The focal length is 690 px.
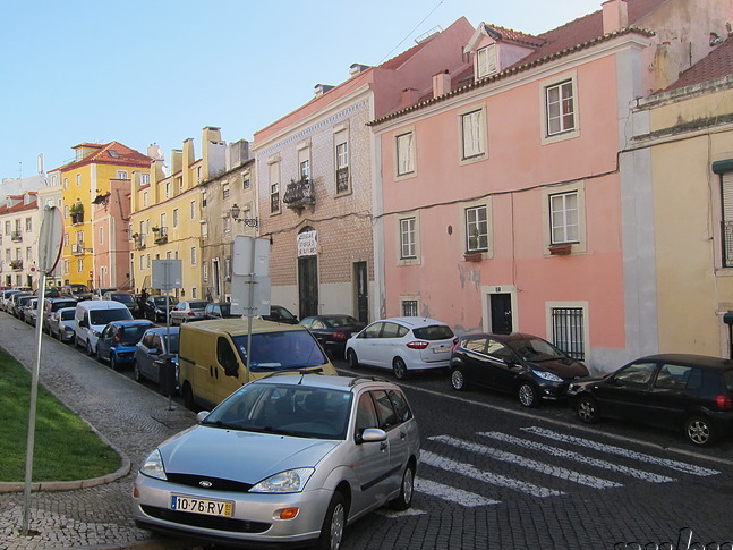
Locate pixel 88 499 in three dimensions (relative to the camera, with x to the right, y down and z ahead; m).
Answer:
(-2.95, 2.39, 7.35)

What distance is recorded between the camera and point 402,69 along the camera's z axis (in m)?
26.9

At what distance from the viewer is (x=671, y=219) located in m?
15.6

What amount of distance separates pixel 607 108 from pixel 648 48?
1.75 m

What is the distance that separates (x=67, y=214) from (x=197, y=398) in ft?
201

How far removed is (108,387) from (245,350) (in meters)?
6.03

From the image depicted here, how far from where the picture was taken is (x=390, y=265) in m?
25.0

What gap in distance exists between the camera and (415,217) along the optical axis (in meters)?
23.8

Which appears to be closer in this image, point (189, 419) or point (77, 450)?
point (77, 450)

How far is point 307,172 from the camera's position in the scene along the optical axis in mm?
31157

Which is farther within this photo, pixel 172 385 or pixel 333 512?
pixel 172 385

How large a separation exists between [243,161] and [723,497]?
3340cm

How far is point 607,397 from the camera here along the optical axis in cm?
1267

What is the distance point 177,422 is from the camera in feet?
40.7

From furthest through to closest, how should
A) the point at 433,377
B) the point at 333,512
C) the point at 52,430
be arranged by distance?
the point at 433,377
the point at 52,430
the point at 333,512

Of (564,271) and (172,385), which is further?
(564,271)

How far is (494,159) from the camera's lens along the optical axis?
20.4 m

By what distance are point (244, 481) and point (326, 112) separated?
25017 millimetres

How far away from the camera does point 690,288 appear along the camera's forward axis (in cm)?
1518

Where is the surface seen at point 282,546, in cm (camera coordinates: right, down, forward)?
(-65, 211, 539)

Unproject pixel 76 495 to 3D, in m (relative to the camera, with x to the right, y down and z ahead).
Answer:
(-3.13, 2.37, 7.46)

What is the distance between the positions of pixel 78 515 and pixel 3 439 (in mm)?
2963

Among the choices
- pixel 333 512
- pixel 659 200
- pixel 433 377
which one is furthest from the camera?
pixel 433 377
